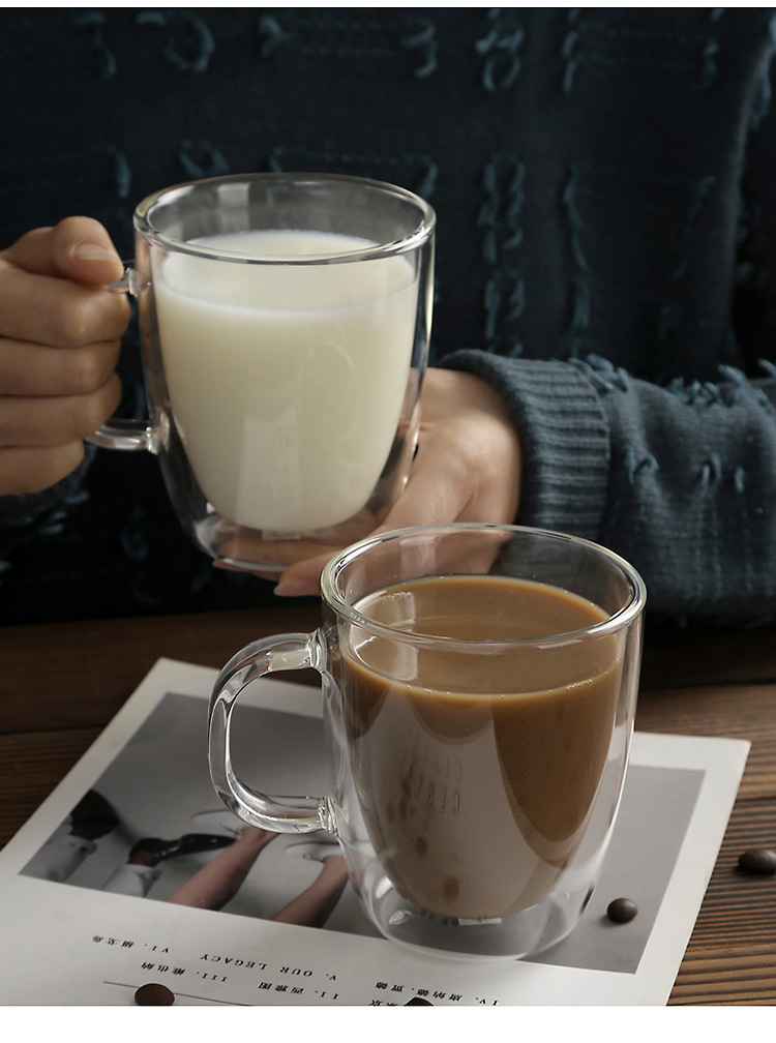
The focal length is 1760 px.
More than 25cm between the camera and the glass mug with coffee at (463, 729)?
Yes.
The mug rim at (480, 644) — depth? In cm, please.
43.6cm.
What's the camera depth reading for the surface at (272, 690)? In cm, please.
59.2cm.
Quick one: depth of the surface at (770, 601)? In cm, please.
63.4cm.
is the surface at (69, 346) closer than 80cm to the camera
Yes.
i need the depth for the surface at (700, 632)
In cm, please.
63.5cm.
